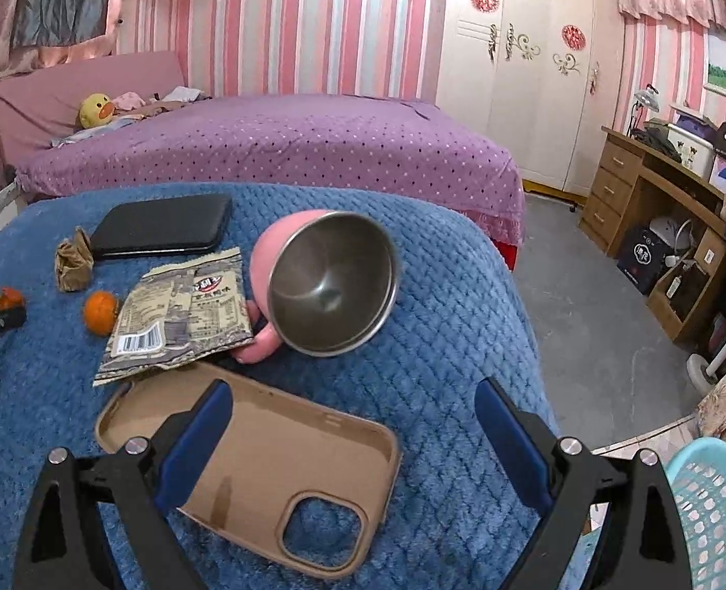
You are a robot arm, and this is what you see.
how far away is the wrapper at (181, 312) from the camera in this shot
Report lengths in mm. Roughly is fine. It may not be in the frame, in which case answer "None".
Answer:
roughly 166 millimeters
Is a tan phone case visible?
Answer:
yes
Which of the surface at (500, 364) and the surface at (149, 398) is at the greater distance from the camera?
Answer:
the surface at (500, 364)
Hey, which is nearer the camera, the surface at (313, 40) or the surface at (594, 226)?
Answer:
the surface at (594, 226)
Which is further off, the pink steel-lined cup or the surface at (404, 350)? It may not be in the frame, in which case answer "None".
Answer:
the pink steel-lined cup
